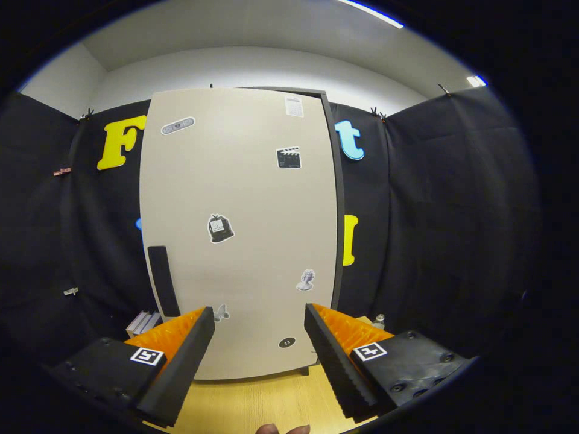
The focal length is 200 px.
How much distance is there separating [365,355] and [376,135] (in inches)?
51.89

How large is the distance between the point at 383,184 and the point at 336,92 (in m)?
0.736

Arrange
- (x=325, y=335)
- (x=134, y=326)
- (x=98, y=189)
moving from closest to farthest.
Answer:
(x=325, y=335) → (x=134, y=326) → (x=98, y=189)

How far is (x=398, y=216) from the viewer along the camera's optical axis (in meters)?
1.073

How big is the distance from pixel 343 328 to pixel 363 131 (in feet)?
4.060

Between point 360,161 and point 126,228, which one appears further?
point 360,161

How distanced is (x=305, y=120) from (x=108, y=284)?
3.415 ft

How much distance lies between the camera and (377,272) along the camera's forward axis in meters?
1.104

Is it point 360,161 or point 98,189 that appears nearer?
point 98,189

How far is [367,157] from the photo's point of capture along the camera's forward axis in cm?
104.7

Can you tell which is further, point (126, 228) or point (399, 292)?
point (399, 292)

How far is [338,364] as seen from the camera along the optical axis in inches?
2.77

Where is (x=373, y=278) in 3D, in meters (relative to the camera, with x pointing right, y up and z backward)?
(0.532, -0.425, -1.097)

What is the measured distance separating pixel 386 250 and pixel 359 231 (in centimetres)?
27.6

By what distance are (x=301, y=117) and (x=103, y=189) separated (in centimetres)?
86.0

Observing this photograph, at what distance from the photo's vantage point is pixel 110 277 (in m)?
0.568

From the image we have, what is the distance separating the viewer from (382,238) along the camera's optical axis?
1098 mm

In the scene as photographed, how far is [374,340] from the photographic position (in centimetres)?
8.3

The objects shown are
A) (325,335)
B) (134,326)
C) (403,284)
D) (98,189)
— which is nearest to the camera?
(325,335)

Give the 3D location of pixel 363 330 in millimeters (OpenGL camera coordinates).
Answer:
(49, -77, -96)

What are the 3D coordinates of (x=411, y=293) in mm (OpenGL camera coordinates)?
(728, -486, -904)

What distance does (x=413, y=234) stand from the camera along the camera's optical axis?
957 millimetres

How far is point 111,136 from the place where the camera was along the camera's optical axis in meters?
0.562
